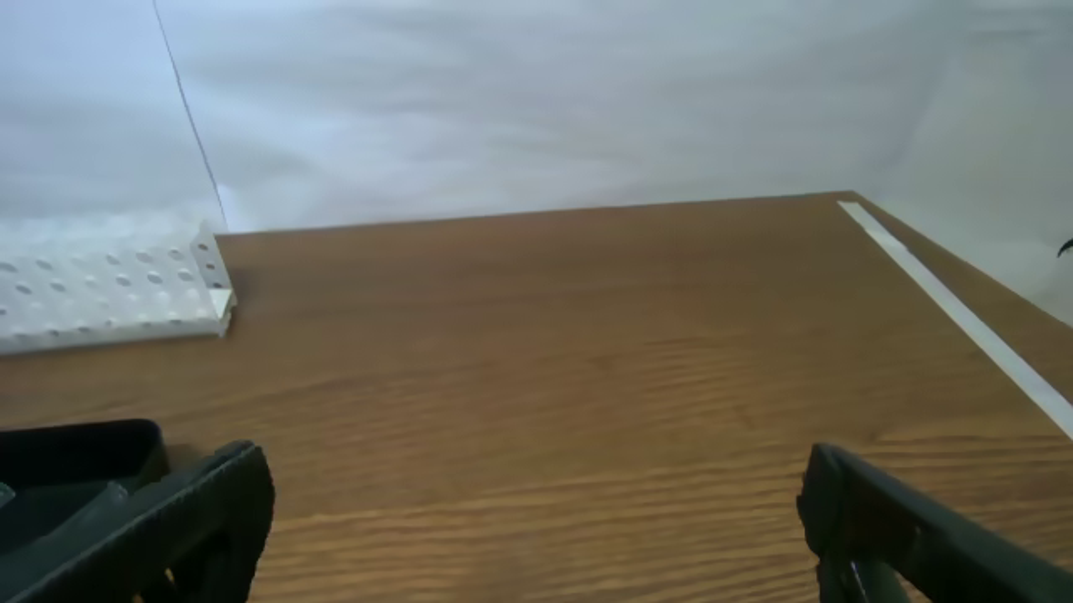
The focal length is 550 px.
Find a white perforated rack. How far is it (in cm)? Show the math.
Position in the image: (113, 278)
Edge pixels: (112, 217), (119, 341)
Size in the image = sqrt((119 - 112)^2 + (341 - 217)^2) = 124 px
Physical size: about 10.0 cm
Distance from the camera = focal length * physical size / size in the image = 550 * 10.0 / 124 = 44.4 cm
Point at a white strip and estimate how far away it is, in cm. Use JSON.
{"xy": [1011, 362], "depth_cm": 44.8}
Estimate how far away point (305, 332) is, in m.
0.463
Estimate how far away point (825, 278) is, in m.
0.548
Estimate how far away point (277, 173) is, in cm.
57.6
